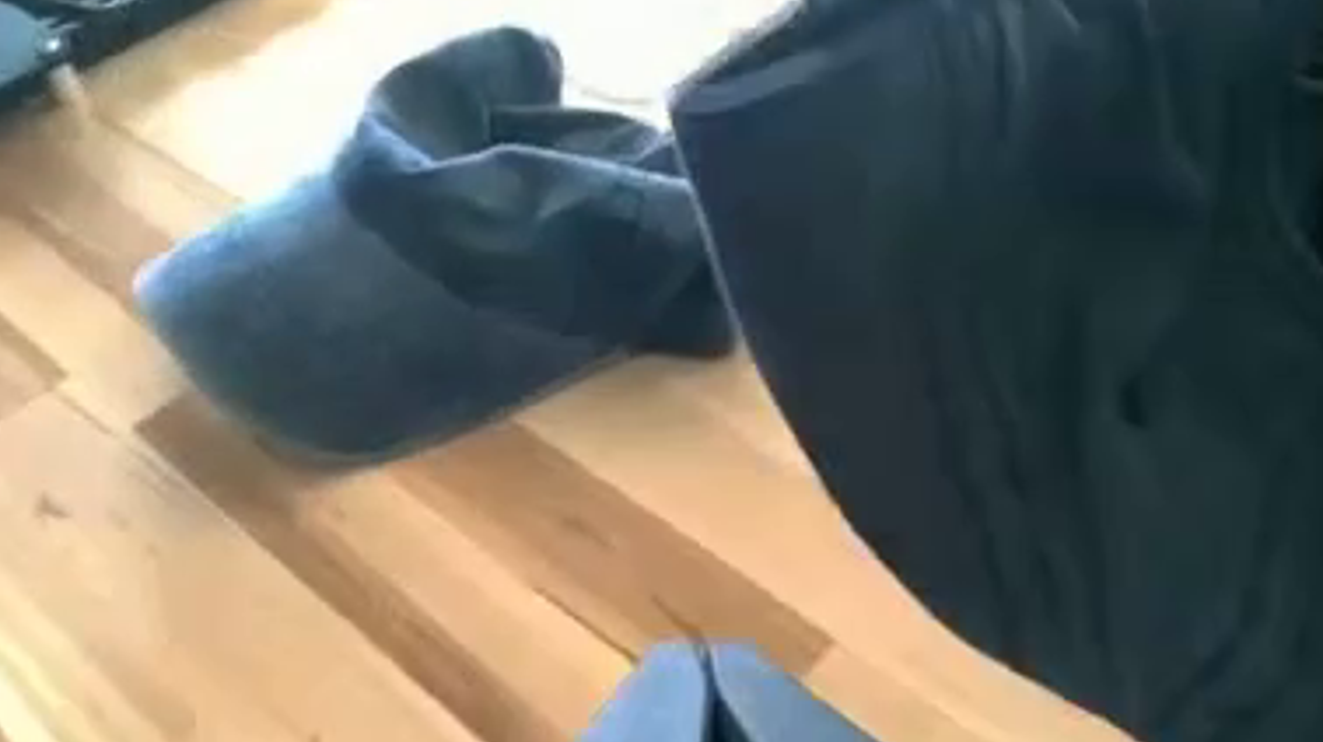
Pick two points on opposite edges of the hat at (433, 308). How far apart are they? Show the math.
Physical size ≈ 12.0 cm
Edge pixels: (368, 100), (470, 424)
Size in pixels = √((470 − 368)² + (424 − 100)²) = 340 px
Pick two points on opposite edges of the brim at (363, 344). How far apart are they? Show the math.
Physical size ≈ 7.0 cm
Edge pixels: (301, 455), (408, 266)
Size in pixels = √((408 − 301)² + (455 − 266)²) = 217 px
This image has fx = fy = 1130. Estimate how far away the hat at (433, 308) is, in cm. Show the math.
Depth = focal length × physical size ÷ size in pixels = 1130 × 12.0 ÷ 340 = 39.9 cm
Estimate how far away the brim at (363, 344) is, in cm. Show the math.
Depth = focal length × physical size ÷ size in pixels = 1130 × 7.0 ÷ 217 = 36.5 cm
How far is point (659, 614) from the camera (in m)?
0.33
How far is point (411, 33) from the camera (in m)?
0.54
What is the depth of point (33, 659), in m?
0.33
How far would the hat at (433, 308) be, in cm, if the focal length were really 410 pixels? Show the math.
Depth = focal length × physical size ÷ size in pixels = 410 × 12.0 ÷ 340 = 14.5 cm
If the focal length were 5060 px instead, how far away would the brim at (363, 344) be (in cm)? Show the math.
Depth = focal length × physical size ÷ size in pixels = 5060 × 7.0 ÷ 217 = 163.2 cm
